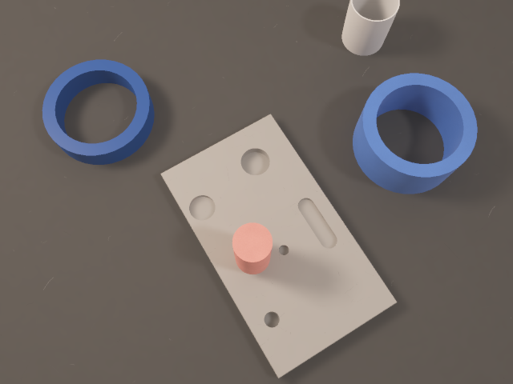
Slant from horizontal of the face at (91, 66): 0 deg
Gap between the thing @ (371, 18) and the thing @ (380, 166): 5.2 centimeters
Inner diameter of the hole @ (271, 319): 1.3 centimeters
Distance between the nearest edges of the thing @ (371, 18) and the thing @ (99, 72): 20.3 centimeters
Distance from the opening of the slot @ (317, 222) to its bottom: 0.4 centimeters
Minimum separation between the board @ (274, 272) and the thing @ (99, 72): 3.8 centimeters
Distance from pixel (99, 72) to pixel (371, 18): 27.9 centimeters
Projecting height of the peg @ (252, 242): 6.2 centimeters
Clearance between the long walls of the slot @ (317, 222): 1.5 centimeters
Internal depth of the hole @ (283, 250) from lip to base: 0.6 centimeters
